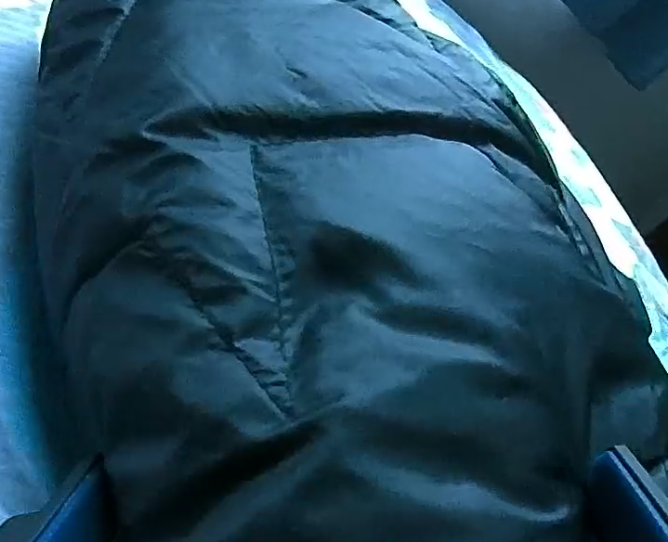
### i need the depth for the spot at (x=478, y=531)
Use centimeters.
Its depth is about 9.8 cm.

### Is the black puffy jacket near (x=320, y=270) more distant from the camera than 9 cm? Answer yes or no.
Yes.

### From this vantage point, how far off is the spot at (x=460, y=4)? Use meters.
0.930 m from the camera.

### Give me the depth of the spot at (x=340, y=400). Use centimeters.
Roughly 10.5 cm from the viewpoint.

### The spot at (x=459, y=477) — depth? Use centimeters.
It's about 10.3 cm away.

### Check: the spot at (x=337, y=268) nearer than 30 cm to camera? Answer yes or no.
Yes.

